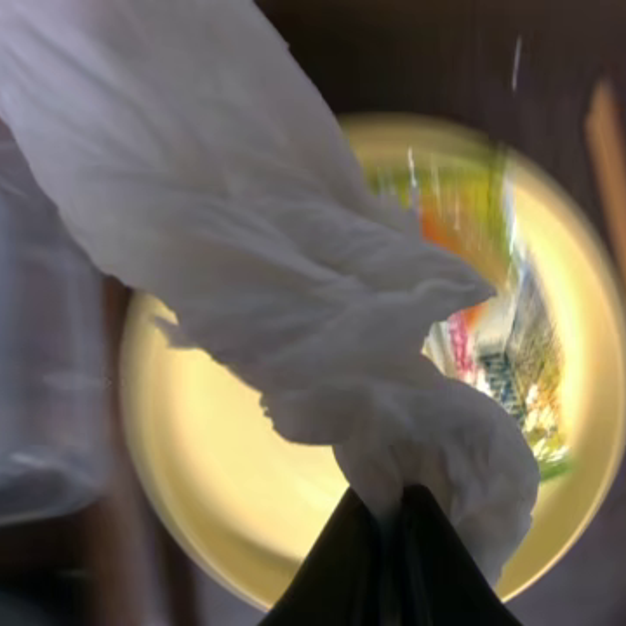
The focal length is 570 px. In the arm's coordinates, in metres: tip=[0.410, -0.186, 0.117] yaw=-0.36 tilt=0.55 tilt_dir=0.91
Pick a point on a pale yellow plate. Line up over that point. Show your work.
Pale yellow plate: at (244, 487)
Going straight down, the gripper lands at: (319, 420)
Gap right in the image ≈ -0.027 m
Gap up in the image ≈ -0.024 m
Image right, in the arm's axes = (cos(yaw), sin(yaw)) = (cos(-0.36), sin(-0.36)) = (0.936, -0.352)
Image up, in the arm's axes = (-sin(yaw), cos(yaw)) = (0.352, 0.936)
Move = gap right * image right + gap up * image up = -0.027 * (0.936, -0.352) + (-0.024) * (0.352, 0.936) = (-0.034, -0.013) m
New position = tip + move = (0.410, -0.186) + (-0.034, -0.013) = (0.376, -0.199) m
Length of the move = sqrt((-0.034)^2 + (-0.013)^2) = 0.036 m
Lined up before the move (within 0.02 m)? 0.036 >= 0.02, so no
